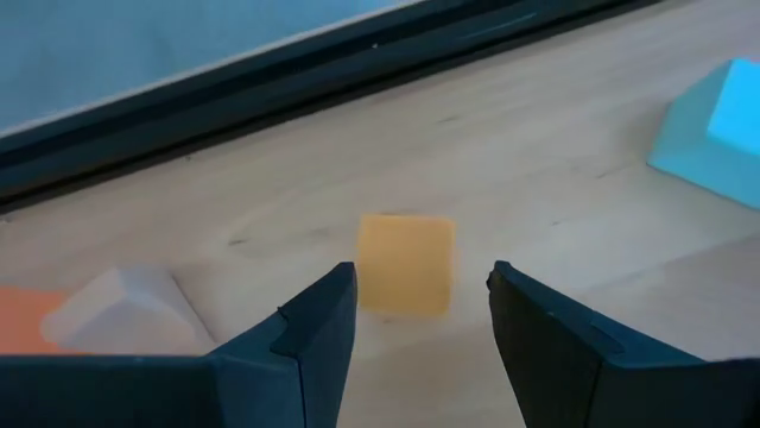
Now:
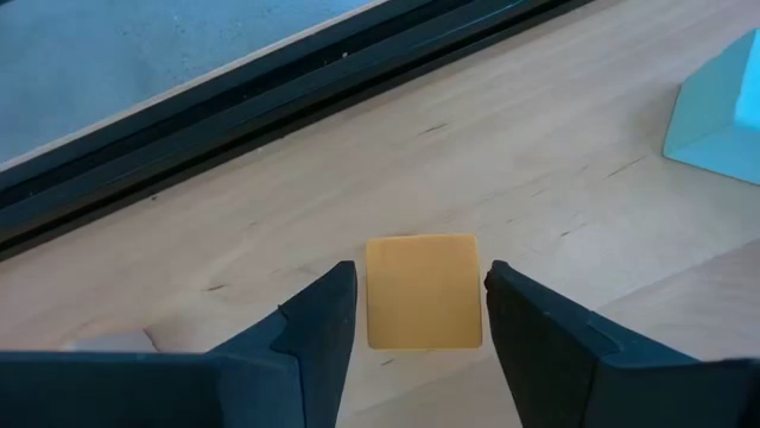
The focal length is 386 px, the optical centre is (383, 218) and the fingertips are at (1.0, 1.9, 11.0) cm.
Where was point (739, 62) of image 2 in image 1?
[718, 86]
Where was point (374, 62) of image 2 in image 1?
[399, 56]
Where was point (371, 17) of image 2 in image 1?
[396, 17]
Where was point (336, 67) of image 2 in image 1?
[365, 56]
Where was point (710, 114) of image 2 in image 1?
[691, 130]
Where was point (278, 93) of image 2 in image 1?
[311, 75]
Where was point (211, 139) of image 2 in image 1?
[244, 110]
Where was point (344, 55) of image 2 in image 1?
[374, 46]
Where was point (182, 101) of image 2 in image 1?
[214, 76]
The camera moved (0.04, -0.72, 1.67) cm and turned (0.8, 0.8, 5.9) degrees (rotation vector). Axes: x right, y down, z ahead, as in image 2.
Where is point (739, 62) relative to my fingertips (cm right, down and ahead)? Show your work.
In image 1: (718, 86)
Lens distortion: small
With the camera's turn undone = (718, 86) rotated by (-0.8, -0.8, -5.9) degrees = (692, 61)
Shift in x = 692 - 739 = -47 px
Pixels from centre = 692 - 383 = 309 px
Depth = (focal length · move right - pixels from centre · move ahead) / shift = (386 · 0.04 - 309 · 1.67) / (-47) = (15.44 - 516.03) / (-47) = -500.59 / (-47) = 10.7 cm
Right of the camera ≈ 10.0 cm
Down from the camera ≈ -4.4 cm
From the fingertips = (right, down, depth) - fingertips = (10.0, -4.4, 10.7) - (1.0, 1.9, 11.0) = (9.0, -6.3, -0.3) cm
Between the fingers? no
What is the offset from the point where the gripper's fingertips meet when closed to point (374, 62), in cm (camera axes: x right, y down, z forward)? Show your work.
In image 1: (399, 56)
Lens distortion: small
With the camera's turn undone = (399, 56) rotated by (-0.8, -0.8, -5.9) degrees = (377, 62)
Shift in x = 377 - 374 = 3 px, too small to triangulate
Depth ≈ 13.5 cm
Right of the camera = (x - centre x) · depth / focal length = (374 - 383) · 13.5 / 386 = -0.3 cm
Down from the camera = (y - centre y) · depth / focal length = (62 - 218) · 13.5 / 386 = -5.5 cm
From the fingertips = (right, down, depth) - fingertips = (-0.3, -5.5, 13.5) - (1.0, 1.9, 11.0) = (-1.3, -7.4, 2.5) cm
Between the fingers? no
